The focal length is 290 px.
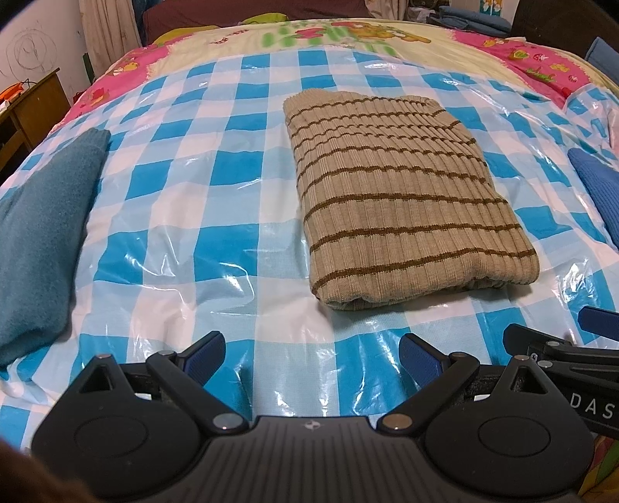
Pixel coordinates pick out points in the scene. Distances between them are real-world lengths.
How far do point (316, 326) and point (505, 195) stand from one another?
250 millimetres

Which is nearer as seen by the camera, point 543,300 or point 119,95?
point 543,300

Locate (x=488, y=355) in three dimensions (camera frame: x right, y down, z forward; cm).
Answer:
(12.5, 6.1, 17.1)

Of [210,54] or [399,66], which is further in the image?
[210,54]

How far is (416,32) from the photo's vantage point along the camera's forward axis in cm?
73.3

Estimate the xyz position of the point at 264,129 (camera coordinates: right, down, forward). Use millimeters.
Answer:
(-62, -180, 339)

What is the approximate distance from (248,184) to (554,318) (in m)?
0.318

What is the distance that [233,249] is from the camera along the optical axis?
23.4cm

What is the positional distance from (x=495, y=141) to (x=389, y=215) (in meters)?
0.289

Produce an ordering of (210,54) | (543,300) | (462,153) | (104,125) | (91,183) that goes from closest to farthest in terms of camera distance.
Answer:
(543,300), (462,153), (91,183), (104,125), (210,54)

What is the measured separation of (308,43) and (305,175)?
2.003 ft

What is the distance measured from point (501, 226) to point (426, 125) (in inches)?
5.27

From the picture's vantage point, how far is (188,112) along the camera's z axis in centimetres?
36.7

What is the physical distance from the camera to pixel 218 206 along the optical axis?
259 mm

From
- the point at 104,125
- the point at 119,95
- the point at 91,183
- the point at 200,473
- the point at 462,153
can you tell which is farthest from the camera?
the point at 119,95

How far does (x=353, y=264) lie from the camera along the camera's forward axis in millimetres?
181

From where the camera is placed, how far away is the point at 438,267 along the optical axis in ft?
0.588

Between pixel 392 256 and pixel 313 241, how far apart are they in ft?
0.178

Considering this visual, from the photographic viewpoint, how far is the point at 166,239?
237mm

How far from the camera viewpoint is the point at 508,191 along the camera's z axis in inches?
10.41

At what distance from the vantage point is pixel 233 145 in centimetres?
31.5

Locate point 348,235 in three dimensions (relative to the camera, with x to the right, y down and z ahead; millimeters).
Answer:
(24, -22, 188)

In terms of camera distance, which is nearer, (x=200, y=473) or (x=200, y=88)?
(x=200, y=473)
